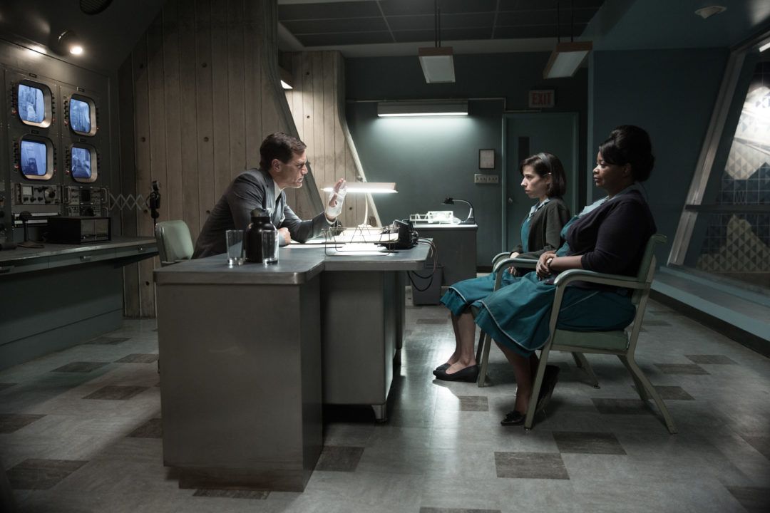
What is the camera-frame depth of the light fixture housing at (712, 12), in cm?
542.2
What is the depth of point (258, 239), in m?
2.42
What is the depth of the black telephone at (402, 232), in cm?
308.4
